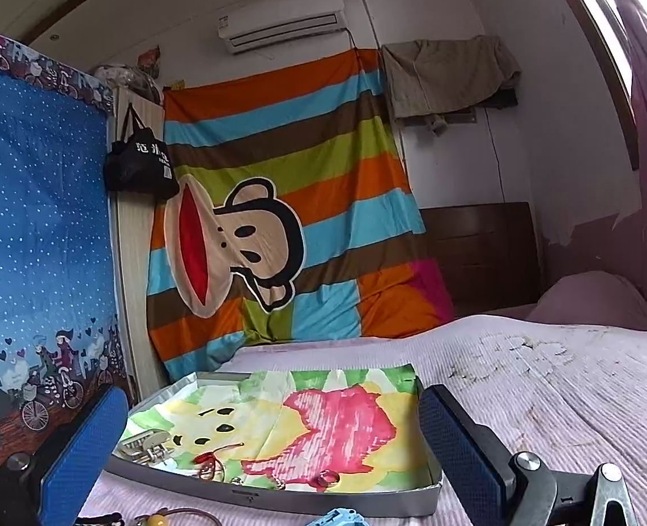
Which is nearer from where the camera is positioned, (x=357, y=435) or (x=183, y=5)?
(x=357, y=435)

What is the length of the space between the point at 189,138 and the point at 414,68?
126.1 cm

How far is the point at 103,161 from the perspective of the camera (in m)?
1.163

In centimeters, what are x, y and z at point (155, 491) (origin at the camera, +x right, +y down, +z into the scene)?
(-15.2, 21.6, 24.9)

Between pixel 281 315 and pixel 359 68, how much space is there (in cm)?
142.8

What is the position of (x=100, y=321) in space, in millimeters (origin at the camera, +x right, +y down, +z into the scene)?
(-772, 197, 1024)

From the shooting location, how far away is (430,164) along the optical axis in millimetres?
1724

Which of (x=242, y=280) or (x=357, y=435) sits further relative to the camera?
(x=242, y=280)

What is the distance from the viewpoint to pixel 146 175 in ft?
4.119

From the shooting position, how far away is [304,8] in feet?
5.537

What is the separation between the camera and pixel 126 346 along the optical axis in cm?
124.3

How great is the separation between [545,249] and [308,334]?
1.290m

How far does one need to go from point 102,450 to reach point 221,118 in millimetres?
1898

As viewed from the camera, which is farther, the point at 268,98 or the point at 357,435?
the point at 268,98

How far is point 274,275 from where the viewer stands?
1.546 meters

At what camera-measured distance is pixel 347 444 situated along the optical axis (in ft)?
1.145

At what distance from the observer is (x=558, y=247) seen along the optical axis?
1.406m

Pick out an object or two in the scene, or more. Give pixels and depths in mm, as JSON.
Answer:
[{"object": "red clip", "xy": [211, 457], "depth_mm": 318}, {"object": "tray", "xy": [336, 503], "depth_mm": 228}]
